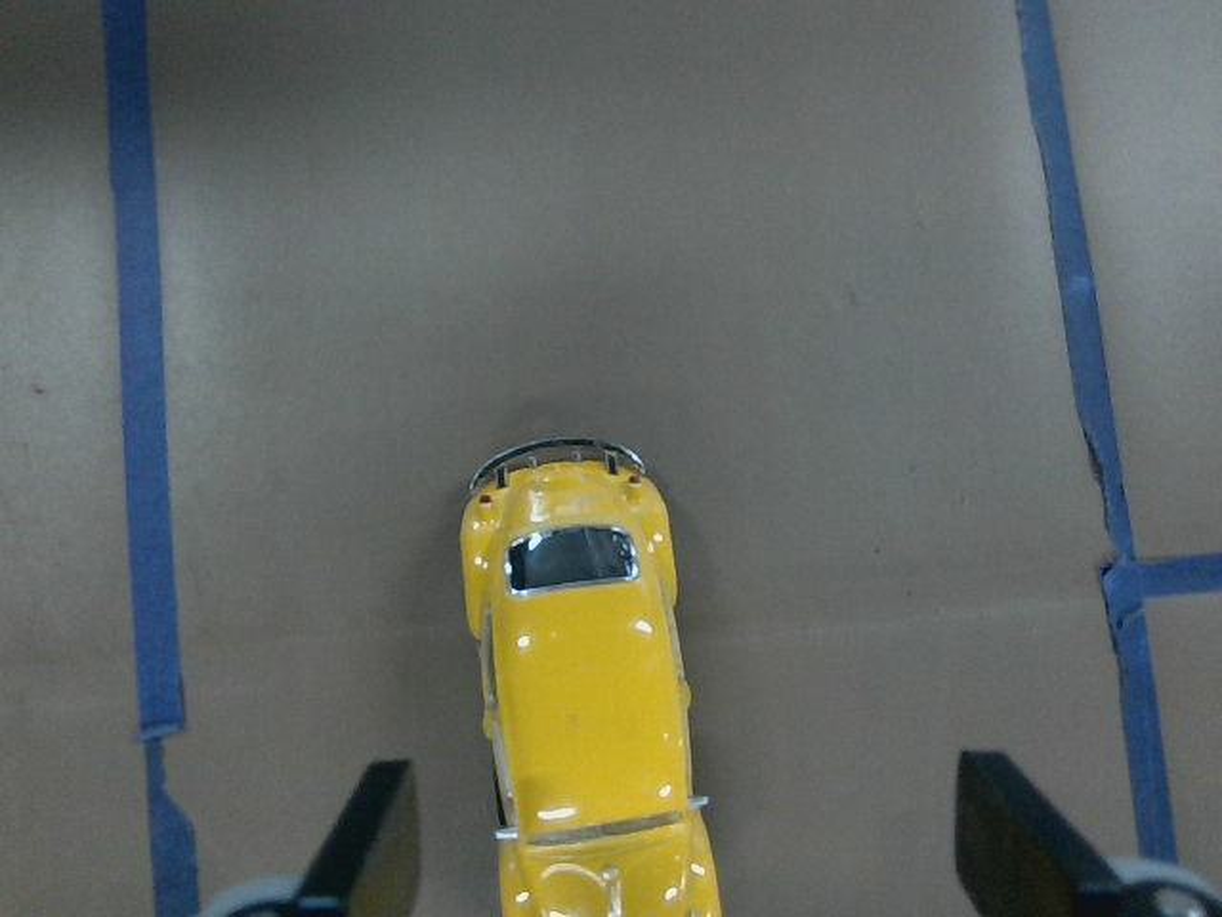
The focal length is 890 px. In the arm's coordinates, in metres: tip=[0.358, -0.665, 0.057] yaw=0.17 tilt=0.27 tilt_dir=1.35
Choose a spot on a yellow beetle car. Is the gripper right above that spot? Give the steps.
Yellow beetle car: pixel (566, 530)
Spot straight below the gripper: (664, 758)
Gap right in the image ≈ -0.019 m
Gap up in the image ≈ 0.047 m
Image right, in the arm's axes = (cos(yaw), sin(yaw)) = (cos(0.17), sin(0.17)) = (0.986, 0.169)
Image up, in the arm's axes = (-sin(yaw), cos(yaw)) = (-0.169, 0.986)
Move = gap right * image right + gap up * image up = -0.019 * (0.986, 0.169) + 0.047 * (-0.169, 0.986) = (-0.027, 0.043) m
Goal = tip + move = (0.358, -0.665) + (-0.027, 0.043) = (0.331, -0.622) m
Distance to move = sqrt((-0.027)^2 + 0.043^2) = 0.051 m
Lined up (within 0.02 m)? 0.051 >= 0.02, so no
